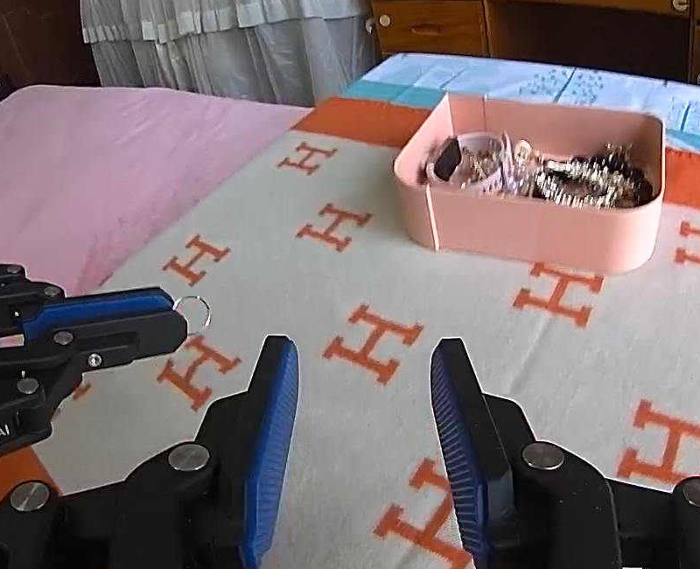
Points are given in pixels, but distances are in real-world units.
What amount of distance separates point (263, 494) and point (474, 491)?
0.033 m

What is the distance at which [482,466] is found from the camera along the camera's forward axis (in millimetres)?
81

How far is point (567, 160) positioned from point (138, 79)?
83.25 inches

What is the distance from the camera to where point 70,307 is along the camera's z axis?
0.177 metres

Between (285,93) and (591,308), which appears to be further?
(285,93)

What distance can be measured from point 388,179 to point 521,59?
3.612ft

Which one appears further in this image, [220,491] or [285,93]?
[285,93]

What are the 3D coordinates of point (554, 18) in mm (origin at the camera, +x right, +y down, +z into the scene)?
(578, -735, 1295)

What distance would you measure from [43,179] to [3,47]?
2.470 m

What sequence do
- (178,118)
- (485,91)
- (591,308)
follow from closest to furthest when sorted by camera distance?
(591,308) → (485,91) → (178,118)

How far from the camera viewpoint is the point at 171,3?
1.601 meters

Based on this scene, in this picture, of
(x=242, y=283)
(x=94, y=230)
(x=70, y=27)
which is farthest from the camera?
(x=70, y=27)

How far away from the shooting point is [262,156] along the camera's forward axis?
1.663ft

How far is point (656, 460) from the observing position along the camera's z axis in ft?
0.686

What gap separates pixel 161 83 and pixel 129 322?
77.87 inches

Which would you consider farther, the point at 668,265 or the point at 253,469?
the point at 668,265

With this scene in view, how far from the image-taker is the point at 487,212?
0.312m

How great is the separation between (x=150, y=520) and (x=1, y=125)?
1.781 meters

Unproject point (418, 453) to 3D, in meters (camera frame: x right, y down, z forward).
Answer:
(0.032, 0.082, 0.248)

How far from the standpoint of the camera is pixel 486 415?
93 mm

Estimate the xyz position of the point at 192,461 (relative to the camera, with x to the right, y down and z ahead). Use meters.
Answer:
(-0.025, 0.029, 0.081)

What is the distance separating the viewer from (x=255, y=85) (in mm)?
1642

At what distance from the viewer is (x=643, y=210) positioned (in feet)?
0.866
